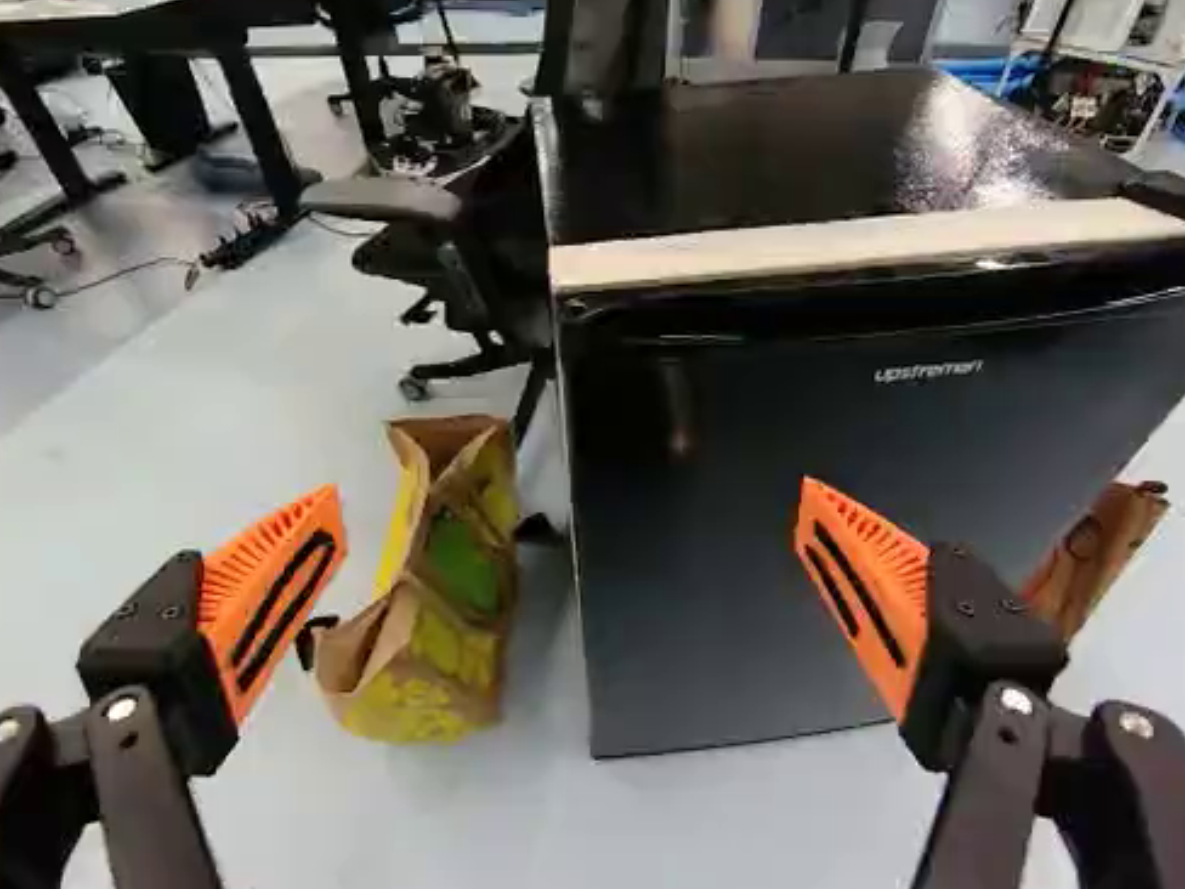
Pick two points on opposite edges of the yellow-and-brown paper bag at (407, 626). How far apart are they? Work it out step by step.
Actual size ≈ 47.0 cm
Opposite edges: (388, 743), (443, 419)
Size in pixels = √((443 - 388)² + (743 - 419)²) = 329 px
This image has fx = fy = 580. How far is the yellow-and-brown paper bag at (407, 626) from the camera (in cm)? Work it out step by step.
Depth = focal length · actual size / size in pixels = 580 · 47.0 / 329 = 82.9 cm
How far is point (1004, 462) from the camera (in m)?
0.441
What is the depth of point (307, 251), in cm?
210.0
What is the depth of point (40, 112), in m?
2.244
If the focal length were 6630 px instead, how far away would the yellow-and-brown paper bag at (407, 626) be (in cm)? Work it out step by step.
Depth = focal length · actual size / size in pixels = 6630 · 47.0 / 329 = 947.1 cm
